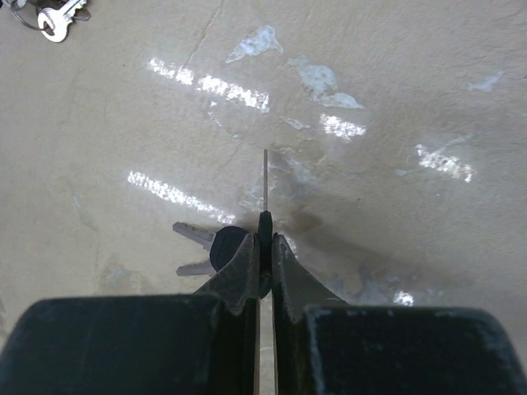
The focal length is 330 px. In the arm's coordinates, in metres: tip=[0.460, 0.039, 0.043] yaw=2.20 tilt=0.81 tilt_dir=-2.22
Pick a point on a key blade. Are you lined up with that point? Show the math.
Key blade: pixel (265, 177)
Spot straight below the gripper: (283, 229)
Error right in the image ≈ -0.010 m
Error up in the image ≈ 0.028 m
Image right, in the arm's axes = (cos(yaw), sin(yaw)) = (cos(2.20), sin(2.20)) = (-0.589, 0.808)
Image up, in the arm's axes = (-sin(yaw), cos(yaw)) = (-0.808, -0.589)
Move = error right * image right + error up * image up = -0.010 * (-0.589, 0.808) + 0.028 * (-0.808, -0.589) = (-0.017, -0.025) m
Goal = tip + move = (0.460, 0.039) + (-0.017, -0.025) = (0.443, 0.014) m
Length of the move = sqrt((-0.017)^2 + (-0.025)^2) = 0.030 m
Lined up (within 0.02 m)? 0.030 >= 0.02, so no
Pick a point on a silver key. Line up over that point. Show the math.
Silver key: pixel (56, 20)
Spot straight below the gripper: (283, 229)
Error right in the image ≈ -0.143 m
Error up in the image ≈ 0.125 m
Image right, in the arm's axes = (cos(yaw), sin(yaw)) = (cos(2.20), sin(2.20)) = (-0.589, 0.808)
Image up, in the arm's axes = (-sin(yaw), cos(yaw)) = (-0.808, -0.589)
Move = error right * image right + error up * image up = -0.143 * (-0.589, 0.808) + 0.125 * (-0.808, -0.589) = (-0.017, -0.189) m
Goal = tip + move = (0.460, 0.039) + (-0.017, -0.189) = (0.443, -0.150) m
Length of the move = sqrt((-0.017)^2 + (-0.189)^2) = 0.190 m
Lined up before the move (within 0.02 m)? 0.190 >= 0.02, so no
